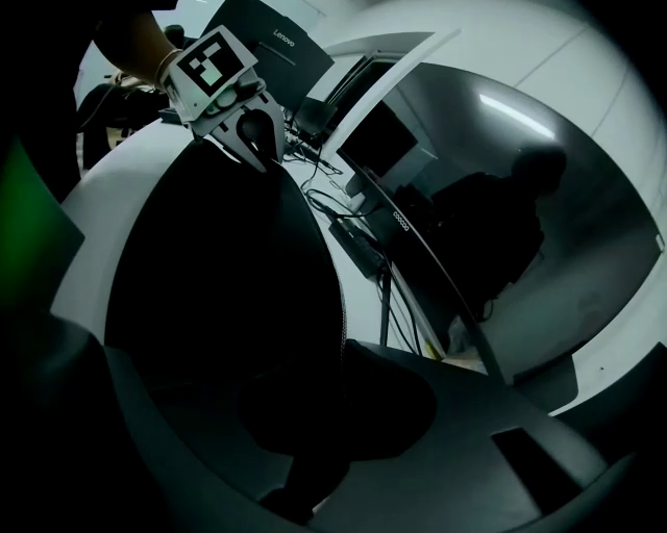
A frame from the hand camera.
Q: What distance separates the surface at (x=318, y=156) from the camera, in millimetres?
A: 564 millimetres
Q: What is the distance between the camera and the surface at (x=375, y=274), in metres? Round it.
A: 0.31 metres
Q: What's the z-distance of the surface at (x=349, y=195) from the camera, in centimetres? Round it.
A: 49 centimetres
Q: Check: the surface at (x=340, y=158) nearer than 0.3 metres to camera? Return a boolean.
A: False
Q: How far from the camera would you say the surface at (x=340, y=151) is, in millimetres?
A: 384 millimetres
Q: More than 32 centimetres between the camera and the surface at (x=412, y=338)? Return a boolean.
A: False
